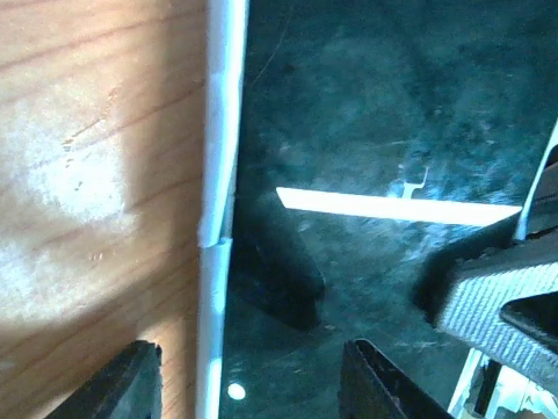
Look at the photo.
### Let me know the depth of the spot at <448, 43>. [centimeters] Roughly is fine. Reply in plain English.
The camera is 9 cm from the spot at <448, 43>.

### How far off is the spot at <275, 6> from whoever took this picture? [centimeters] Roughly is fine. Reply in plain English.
8 cm from the camera.

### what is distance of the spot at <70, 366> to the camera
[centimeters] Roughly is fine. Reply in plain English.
The camera is 8 cm from the spot at <70, 366>.

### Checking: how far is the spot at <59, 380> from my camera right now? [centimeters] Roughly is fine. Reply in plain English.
Looks like 8 cm.

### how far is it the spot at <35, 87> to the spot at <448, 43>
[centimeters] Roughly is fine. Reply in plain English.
About 7 cm, straight-line.

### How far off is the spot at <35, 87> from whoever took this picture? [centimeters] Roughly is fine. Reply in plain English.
6 cm, roughly.

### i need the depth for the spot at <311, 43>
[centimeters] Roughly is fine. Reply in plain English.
About 8 cm from the camera.

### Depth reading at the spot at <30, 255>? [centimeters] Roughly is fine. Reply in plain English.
It's 7 cm away.

